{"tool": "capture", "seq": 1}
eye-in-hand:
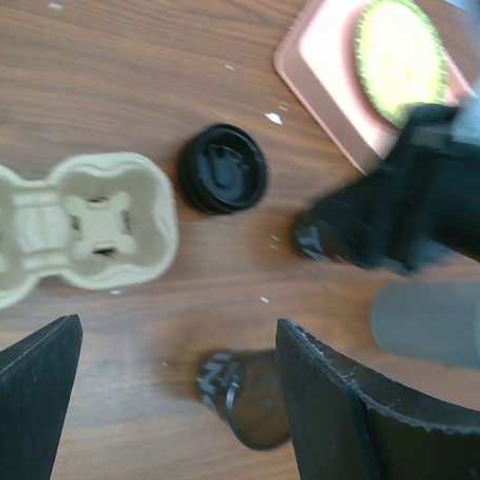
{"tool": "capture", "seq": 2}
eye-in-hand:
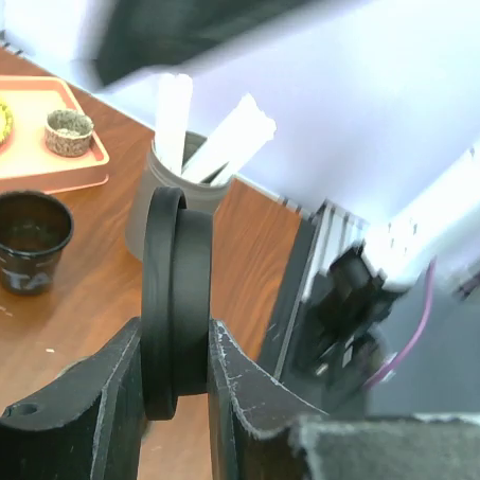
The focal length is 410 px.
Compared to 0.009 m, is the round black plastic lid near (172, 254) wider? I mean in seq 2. yes
